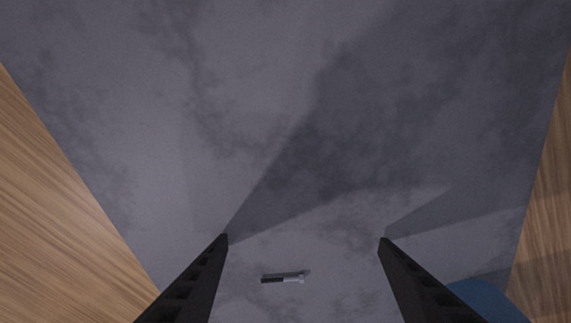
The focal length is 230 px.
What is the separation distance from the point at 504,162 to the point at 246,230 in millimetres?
127

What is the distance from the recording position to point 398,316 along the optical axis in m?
0.150

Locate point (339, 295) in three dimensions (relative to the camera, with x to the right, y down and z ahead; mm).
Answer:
(33, 83, 139)

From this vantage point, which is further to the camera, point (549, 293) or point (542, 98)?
point (549, 293)

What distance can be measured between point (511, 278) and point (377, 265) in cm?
8.8

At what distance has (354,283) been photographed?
135mm

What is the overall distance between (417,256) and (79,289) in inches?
7.67

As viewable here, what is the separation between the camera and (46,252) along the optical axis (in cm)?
11.8

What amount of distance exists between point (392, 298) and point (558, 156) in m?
0.113

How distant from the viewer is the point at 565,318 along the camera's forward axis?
0.158 metres

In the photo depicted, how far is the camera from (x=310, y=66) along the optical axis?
0.085 metres

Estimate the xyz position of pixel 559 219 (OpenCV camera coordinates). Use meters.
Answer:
(0.147, 0.031, 0.121)

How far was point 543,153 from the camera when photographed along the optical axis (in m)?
0.104

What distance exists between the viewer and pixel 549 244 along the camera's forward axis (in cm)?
12.8

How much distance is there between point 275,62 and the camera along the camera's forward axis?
0.276ft

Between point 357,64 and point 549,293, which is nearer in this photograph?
point 357,64
